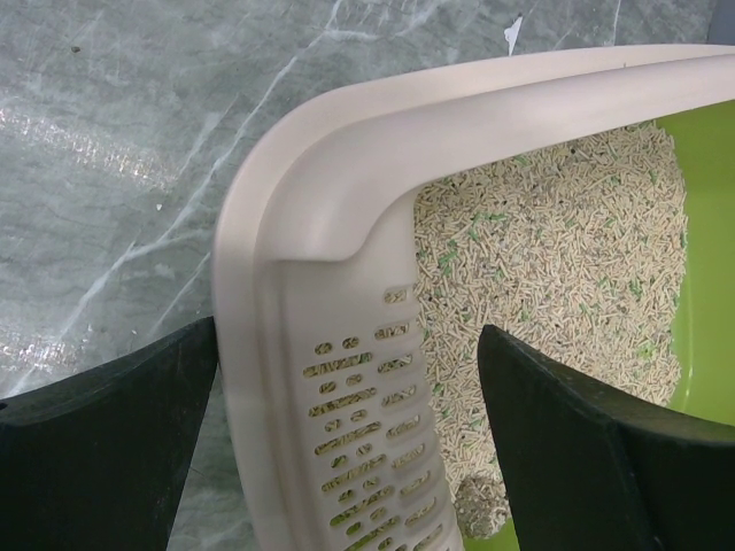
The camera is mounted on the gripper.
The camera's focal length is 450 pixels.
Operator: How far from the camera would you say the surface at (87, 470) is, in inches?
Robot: approximately 3.1 inches
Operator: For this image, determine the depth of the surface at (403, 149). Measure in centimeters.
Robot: approximately 13.7 centimeters
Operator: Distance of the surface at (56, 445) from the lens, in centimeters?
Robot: approximately 7.2 centimeters
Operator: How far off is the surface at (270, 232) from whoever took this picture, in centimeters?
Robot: approximately 13.2 centimeters
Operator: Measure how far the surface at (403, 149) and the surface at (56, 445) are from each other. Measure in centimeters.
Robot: approximately 11.2 centimeters
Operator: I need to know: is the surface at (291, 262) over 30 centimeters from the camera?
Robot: no
